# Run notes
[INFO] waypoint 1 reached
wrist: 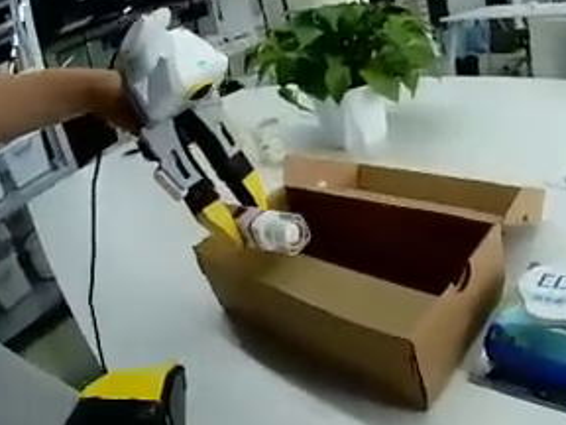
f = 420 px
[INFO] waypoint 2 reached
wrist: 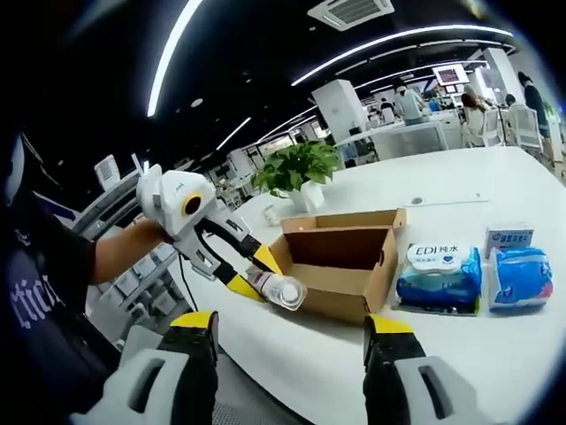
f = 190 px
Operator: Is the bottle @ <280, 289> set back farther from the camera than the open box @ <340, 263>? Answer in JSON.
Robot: {"value": false}
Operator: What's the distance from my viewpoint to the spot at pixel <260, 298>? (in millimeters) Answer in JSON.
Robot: {"value_mm": 200}
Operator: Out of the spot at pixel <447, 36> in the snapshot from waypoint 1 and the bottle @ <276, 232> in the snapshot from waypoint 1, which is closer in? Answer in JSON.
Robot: {"value": "bottle @ <276, 232> in the snapshot from waypoint 1"}
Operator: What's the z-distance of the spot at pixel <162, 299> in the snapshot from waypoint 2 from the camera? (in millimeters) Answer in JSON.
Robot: {"value_mm": 1784}
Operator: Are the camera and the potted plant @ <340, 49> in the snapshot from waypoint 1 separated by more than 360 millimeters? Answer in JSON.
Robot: {"value": true}
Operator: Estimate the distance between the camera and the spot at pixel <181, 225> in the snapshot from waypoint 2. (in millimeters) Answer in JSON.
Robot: {"value_mm": 181}
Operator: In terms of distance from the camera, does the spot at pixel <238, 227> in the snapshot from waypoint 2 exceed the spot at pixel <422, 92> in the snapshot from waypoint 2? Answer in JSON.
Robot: {"value": false}
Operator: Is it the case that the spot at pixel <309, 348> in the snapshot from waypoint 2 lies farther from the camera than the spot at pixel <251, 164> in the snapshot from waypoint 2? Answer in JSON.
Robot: {"value": false}
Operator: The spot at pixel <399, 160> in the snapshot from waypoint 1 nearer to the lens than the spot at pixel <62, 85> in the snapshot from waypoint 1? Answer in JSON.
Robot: {"value": false}
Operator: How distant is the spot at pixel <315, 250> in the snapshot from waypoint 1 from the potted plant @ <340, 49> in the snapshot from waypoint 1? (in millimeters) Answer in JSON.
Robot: {"value_mm": 402}
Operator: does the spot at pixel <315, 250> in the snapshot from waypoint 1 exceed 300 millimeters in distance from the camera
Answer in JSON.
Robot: {"value": true}
